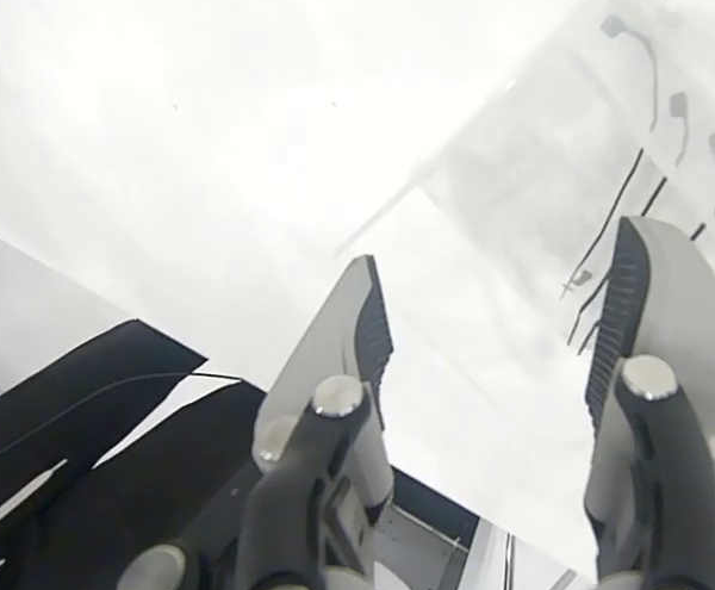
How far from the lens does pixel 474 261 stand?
184mm

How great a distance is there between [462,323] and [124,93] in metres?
0.164

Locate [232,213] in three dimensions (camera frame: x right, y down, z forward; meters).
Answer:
(-0.050, -0.037, 0.251)

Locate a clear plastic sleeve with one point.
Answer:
(511, 171)

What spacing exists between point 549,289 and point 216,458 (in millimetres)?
821

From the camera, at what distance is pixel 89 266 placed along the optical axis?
0.373m

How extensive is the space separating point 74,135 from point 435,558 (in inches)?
23.27

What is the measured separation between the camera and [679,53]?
0.103m

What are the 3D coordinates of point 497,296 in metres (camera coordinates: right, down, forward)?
(0.053, 0.000, 0.189)

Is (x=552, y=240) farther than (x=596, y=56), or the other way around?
(x=552, y=240)

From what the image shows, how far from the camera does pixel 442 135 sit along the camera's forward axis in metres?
0.157

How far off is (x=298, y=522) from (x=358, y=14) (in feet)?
0.432

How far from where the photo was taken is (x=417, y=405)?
0.273 m

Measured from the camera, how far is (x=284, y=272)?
0.259 metres

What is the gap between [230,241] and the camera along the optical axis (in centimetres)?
26.7

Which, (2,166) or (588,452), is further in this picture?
(2,166)

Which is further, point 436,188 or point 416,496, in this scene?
point 416,496

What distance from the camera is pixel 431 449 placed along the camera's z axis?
297 millimetres
